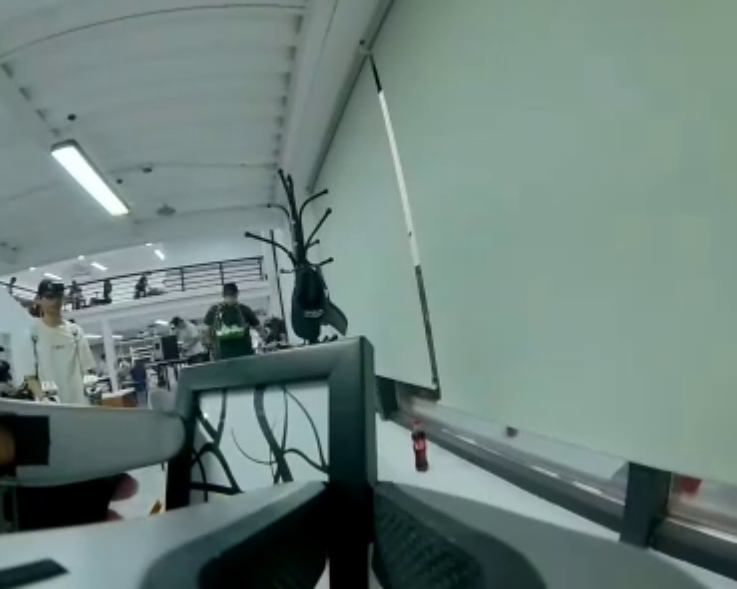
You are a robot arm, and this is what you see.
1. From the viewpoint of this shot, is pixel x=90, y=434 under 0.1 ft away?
No.
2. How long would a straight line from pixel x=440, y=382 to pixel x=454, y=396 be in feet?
Approximately 0.3 ft.
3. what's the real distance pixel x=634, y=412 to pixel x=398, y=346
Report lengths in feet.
Estimated: 3.7 ft.
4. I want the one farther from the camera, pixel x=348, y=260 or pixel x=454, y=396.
I think pixel x=348, y=260.
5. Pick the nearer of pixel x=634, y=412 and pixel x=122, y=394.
Pixel x=634, y=412 is closer.
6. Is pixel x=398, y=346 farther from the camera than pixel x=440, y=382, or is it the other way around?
Probably pixel x=398, y=346.
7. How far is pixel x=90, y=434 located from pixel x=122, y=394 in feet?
Around 13.0 ft.
